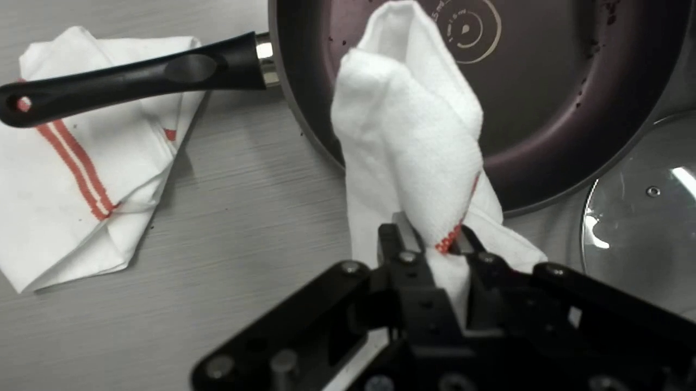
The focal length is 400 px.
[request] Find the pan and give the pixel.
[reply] column 533, row 109
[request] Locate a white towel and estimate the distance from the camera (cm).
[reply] column 408, row 119, 14.3 cm
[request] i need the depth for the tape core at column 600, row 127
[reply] I'd need a view that shows the tape core, and this one doesn't.
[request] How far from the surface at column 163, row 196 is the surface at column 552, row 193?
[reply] Looks like 33.7 cm.
